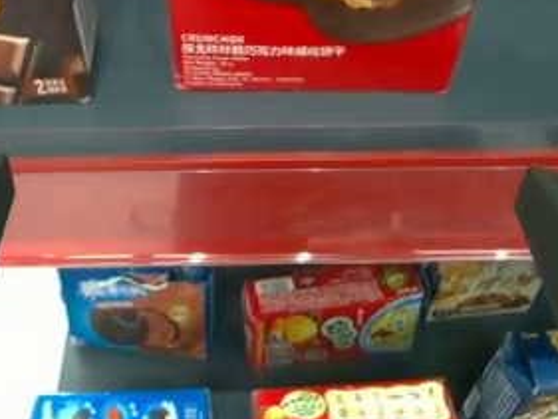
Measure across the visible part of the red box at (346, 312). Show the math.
True span: about 14.3 cm
Opposite edges: (244, 322), (420, 305)
Span in pixels = sqrt((420 - 244)^2 + (322 - 305)^2) = 177 px
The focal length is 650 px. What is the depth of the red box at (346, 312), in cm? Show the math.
Distance from the camera = focal length * true span / span in pixels = 650 * 14.3 / 177 = 52.5 cm
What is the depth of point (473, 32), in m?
0.237
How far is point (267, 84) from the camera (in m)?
0.215
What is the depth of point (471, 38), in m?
0.235
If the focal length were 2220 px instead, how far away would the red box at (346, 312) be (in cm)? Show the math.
Distance from the camera = focal length * true span / span in pixels = 2220 * 14.3 / 177 = 179.4 cm
